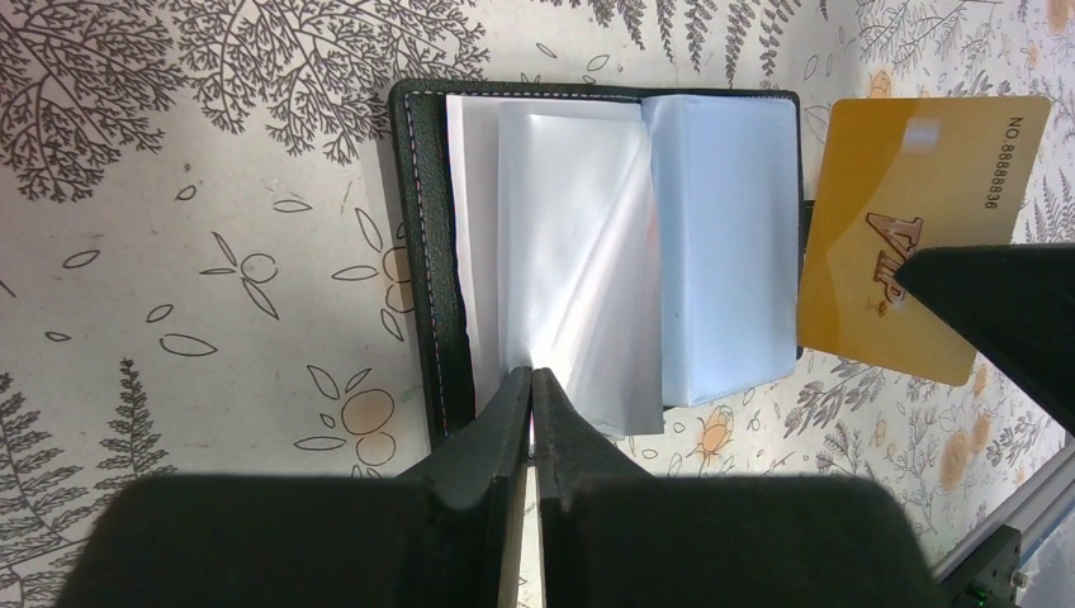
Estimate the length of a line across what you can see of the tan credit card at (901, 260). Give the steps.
True size ≈ 8.3 cm
Opposite edges: (875, 363), (943, 98)
Apparent size = √((943 - 875)² + (363 - 98)²) = 274 px
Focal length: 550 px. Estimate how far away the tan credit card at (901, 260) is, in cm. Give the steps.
Depth = focal length × true size / apparent size = 550 × 8.3 / 274 = 16.7 cm
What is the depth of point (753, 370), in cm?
19.1
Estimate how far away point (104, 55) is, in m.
0.098
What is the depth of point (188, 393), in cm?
11.1
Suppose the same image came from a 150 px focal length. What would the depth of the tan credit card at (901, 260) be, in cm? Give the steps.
Depth = focal length × true size / apparent size = 150 × 8.3 / 274 = 4.5 cm
